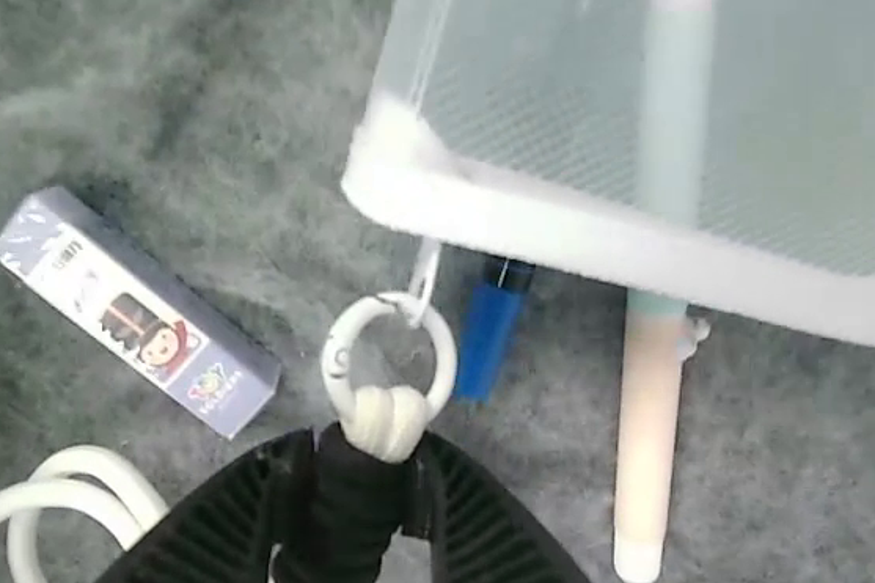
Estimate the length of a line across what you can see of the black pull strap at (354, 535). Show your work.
Actual span ≈ 1.7 cm
Edge pixels: (301, 516), (387, 548)
Apparent span = √((387 − 301)² + (548 − 516)²) = 92 px
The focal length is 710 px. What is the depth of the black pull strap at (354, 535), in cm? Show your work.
Depth = focal length × actual span ÷ apparent span = 710 × 1.7 ÷ 92 = 13.1 cm
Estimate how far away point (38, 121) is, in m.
0.141
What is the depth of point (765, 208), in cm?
14.4
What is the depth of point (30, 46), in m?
0.136
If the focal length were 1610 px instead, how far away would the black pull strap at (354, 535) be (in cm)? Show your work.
Depth = focal length × actual span ÷ apparent span = 1610 × 1.7 ÷ 92 = 29.8 cm
